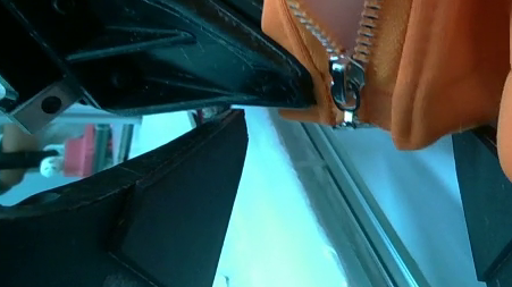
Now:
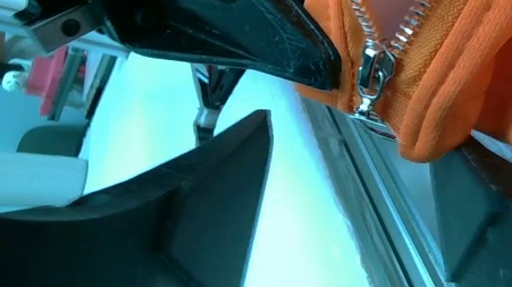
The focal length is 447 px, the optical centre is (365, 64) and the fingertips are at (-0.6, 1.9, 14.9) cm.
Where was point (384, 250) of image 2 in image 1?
[372, 272]
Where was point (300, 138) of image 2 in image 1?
[284, 172]
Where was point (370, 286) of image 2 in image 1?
out of view
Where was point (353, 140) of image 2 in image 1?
[335, 164]
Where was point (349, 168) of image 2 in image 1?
[335, 193]
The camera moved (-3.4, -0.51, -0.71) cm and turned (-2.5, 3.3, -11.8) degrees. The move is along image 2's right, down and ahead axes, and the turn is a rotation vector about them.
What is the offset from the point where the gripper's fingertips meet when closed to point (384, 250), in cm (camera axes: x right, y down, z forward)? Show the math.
Match in image 1: (372, 272)
Lens distortion: small
Corrected for the turn = (372, 272) rotated by (2.5, -3.3, 11.8) degrees = (306, 244)
Parallax in x = 306 - 384 = -78 px
Pixels from centre = 306 - 365 = -59 px
Depth = (focal length * move right - pixels from centre * move ahead) / parallax = (447 * (-3.4) - (-59) * (-0.71)) / (-78) = (-1519.8 - 41.89) / (-78) = -1561.69 / (-78) = 20.0 cm
Right of the camera = (x - centre x) * depth / focal length = (384 - 365) * 20.0 / 447 = 0.9 cm
Down from the camera = (y - centre y) * depth / focal length = (250 - 64) * 20.0 / 447 = 8.3 cm
From the fingertips = (right, down, depth) - fingertips = (0.9, 8.3, 20.0) - (-0.6, 1.9, 14.9) = (1.5, 6.4, 5.1) cm
Between the fingers? no
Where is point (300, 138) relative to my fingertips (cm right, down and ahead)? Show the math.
Match in image 1: (284, 172)
Lens distortion: small
Corrected for the turn = (284, 172) rotated by (2.5, -3.3, 11.8) degrees = (240, 131)
Parallax in x = 240 - 300 = -60 px
Pixels from centre = 240 - 365 = -125 px
Depth = (focal length * move right - pixels from centre * move ahead) / parallax = (447 * (-3.4) - (-125) * (-0.71)) / (-60) = (-1519.8 - 88.75) / (-60) = -1608.55 / (-60) = 26.8 cm
Right of the camera = (x - centre x) * depth / focal length = (300 - 365) * 26.8 / 447 = -3.9 cm
Down from the camera = (y - centre y) * depth / focal length = (138 - 64) * 26.8 / 447 = 4.4 cm
From the fingertips = (right, down, depth) - fingertips = (-3.9, 4.4, 26.8) - (-0.6, 1.9, 14.9) = (-3.3, 2.5, 11.9) cm
Between the fingers? no
